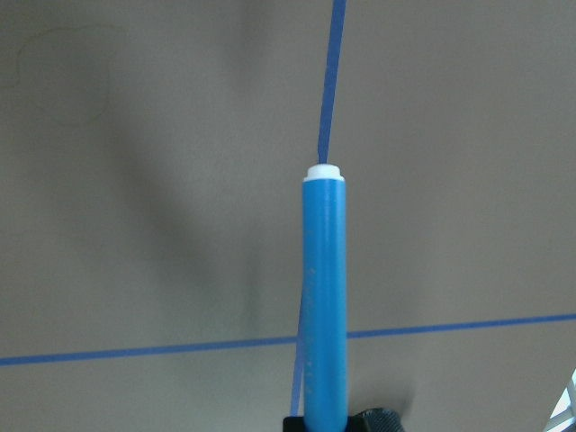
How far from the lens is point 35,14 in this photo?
0.280 meters

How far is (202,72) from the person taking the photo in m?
0.317

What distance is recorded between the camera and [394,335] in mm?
483

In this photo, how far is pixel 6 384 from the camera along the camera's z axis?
1.349 ft

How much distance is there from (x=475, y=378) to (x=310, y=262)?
1.696ft

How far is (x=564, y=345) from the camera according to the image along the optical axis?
1.813 feet

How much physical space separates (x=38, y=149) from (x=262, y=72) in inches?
7.21

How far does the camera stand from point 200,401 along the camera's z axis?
47.2 centimetres

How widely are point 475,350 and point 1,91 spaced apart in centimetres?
56.0

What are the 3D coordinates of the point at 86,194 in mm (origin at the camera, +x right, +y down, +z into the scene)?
(-166, -16, 341)

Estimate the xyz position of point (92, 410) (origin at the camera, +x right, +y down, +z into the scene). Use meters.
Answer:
(-0.212, 0.213, 0.448)

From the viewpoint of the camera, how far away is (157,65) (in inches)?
12.15

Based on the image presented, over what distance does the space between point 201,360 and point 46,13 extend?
1.124ft

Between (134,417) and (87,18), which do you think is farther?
(134,417)

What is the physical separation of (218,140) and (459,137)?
22.1 centimetres

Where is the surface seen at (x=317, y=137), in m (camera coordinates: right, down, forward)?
(0.025, -0.067, 0.358)

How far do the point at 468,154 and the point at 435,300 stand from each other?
0.562ft

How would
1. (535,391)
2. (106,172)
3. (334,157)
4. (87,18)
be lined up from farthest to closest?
(535,391) → (334,157) → (106,172) → (87,18)

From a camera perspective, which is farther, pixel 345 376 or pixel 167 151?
pixel 167 151

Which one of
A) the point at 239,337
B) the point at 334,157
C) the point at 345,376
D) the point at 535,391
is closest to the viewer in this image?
the point at 345,376

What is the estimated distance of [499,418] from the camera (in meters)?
0.602

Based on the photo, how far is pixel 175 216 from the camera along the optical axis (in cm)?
36.5
